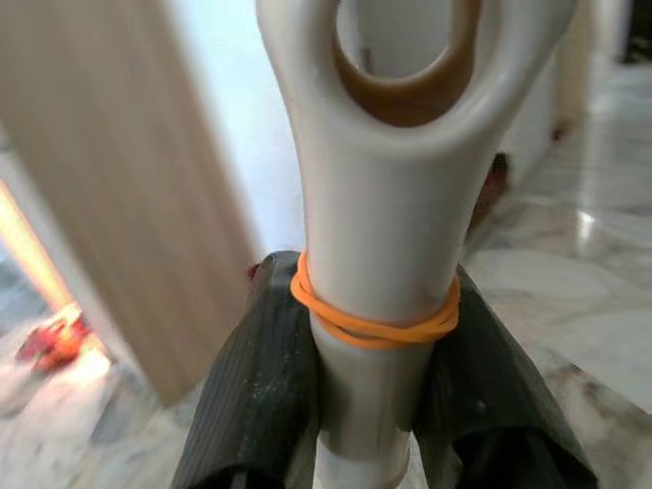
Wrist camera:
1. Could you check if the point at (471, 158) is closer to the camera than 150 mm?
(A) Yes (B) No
A
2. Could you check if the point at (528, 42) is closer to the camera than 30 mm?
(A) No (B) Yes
A
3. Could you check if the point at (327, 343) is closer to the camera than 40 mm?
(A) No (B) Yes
A
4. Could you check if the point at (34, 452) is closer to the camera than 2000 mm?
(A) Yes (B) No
A
